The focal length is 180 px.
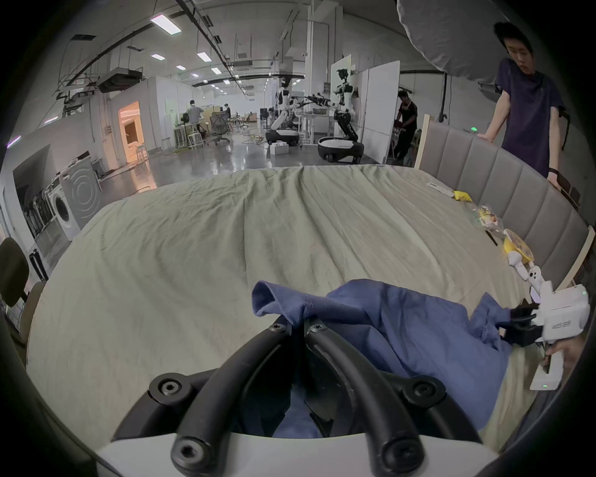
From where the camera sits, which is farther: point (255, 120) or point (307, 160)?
point (255, 120)

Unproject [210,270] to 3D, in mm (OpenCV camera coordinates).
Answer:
(-161, 58, 299)

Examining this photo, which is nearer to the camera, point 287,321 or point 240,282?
point 287,321

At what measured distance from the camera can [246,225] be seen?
1.342 feet

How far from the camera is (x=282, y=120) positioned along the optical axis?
3165mm

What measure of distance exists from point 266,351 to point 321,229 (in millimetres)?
348

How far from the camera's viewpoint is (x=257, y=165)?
2.49 metres

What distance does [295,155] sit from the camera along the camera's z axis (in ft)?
9.58

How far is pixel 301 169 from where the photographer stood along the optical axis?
744 mm

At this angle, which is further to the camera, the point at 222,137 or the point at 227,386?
the point at 222,137

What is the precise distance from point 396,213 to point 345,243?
0.763 feet

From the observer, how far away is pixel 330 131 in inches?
160.75

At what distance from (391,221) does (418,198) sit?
10.82 inches

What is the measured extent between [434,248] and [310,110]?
4217 millimetres

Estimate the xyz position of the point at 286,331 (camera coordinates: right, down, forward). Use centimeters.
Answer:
(-0.6, 5.0, 8.7)

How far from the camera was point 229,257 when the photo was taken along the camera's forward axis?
12.86 inches

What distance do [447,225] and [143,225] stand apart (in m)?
0.97

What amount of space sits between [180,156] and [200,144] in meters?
0.79

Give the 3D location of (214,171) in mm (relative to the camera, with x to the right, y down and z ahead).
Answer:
(-1329, -1082, 2487)

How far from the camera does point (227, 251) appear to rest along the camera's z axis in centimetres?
33.9

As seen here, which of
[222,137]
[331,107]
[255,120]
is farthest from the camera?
[255,120]

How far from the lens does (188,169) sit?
2.68m

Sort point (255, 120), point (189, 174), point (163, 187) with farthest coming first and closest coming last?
point (255, 120) > point (189, 174) > point (163, 187)
